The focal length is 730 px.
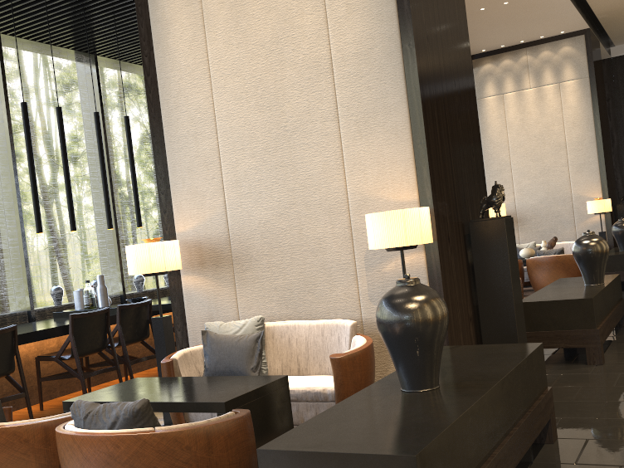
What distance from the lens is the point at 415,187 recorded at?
456 centimetres

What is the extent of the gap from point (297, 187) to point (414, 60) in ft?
3.68

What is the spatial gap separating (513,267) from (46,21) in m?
6.00

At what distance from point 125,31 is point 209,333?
535cm

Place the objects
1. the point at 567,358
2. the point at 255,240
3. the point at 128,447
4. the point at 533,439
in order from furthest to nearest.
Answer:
the point at 567,358 → the point at 255,240 → the point at 533,439 → the point at 128,447

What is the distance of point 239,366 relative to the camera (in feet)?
15.0

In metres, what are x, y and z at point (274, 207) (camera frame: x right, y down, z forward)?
(-0.26, -0.18, 5.04)

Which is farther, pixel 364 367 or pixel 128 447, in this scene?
pixel 364 367

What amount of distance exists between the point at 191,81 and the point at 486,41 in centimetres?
832

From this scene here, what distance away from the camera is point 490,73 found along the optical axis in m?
13.2

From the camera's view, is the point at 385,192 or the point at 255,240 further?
the point at 255,240

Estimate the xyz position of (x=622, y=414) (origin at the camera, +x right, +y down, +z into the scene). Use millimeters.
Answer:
(1779, 1034, 4199)

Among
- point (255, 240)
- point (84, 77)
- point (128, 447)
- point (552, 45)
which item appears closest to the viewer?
point (128, 447)

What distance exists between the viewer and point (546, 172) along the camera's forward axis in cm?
1280

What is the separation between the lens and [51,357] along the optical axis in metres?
6.30

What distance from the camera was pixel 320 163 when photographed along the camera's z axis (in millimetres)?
4856

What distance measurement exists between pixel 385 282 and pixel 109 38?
231 inches

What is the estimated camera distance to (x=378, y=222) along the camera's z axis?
13.7 ft

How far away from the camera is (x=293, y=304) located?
5.01m

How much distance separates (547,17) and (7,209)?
8.26 metres

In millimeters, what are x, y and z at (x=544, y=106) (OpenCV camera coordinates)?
(4012, -2193, 12768)

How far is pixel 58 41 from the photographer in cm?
896

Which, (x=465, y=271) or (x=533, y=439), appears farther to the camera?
(x=465, y=271)
